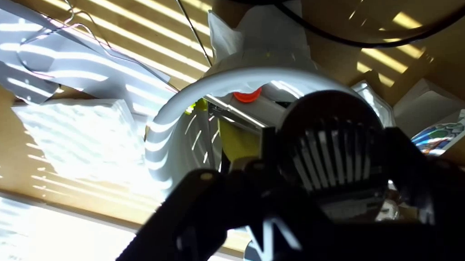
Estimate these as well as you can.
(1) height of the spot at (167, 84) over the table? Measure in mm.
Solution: 0 mm
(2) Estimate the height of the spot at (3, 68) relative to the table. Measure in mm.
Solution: 17 mm
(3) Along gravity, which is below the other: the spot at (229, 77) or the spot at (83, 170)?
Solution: The spot at (83, 170)
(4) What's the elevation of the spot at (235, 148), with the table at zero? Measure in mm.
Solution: 110 mm
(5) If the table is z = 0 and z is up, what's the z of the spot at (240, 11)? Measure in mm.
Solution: 0 mm
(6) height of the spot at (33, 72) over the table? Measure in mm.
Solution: 17 mm
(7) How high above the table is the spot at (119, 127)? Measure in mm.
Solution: 27 mm
